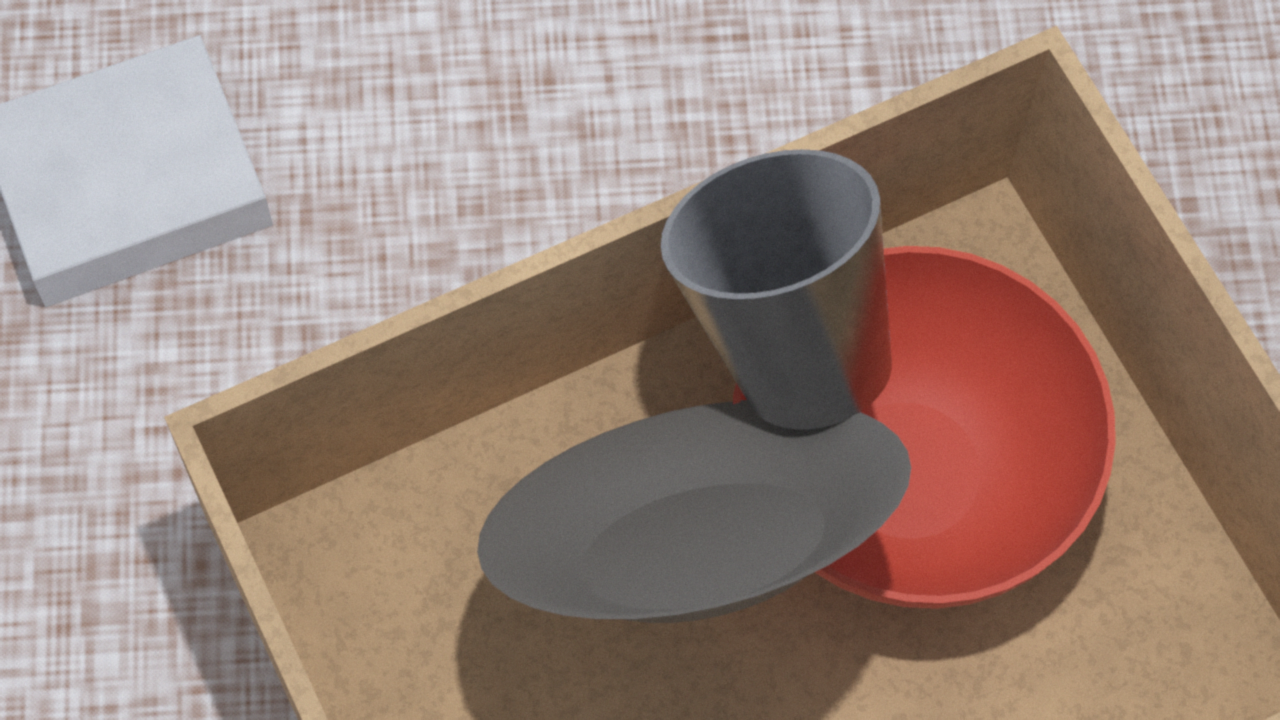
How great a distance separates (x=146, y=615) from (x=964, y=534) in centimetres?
35.0

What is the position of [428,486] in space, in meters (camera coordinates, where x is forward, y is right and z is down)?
(1.110, -0.091, 0.055)

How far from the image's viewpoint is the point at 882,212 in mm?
1139

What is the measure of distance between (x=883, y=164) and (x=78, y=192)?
0.354 m

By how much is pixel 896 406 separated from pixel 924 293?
52 millimetres

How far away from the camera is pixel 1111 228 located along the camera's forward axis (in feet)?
3.558

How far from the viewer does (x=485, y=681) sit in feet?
3.532

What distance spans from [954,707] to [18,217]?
458mm

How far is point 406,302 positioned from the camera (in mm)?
1147

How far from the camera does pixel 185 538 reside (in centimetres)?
110.2

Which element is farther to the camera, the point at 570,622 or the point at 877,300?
the point at 570,622

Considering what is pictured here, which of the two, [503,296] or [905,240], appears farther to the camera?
[905,240]

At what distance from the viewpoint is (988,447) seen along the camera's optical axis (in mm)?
1116

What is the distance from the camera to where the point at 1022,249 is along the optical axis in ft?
3.804

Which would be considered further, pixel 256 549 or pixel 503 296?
pixel 256 549

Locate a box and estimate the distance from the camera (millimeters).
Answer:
[126, 171], 1138 millimeters

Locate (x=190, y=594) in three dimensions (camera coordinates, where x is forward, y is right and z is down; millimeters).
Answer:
(1092, -191, 100)

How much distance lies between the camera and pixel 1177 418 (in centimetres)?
110.5
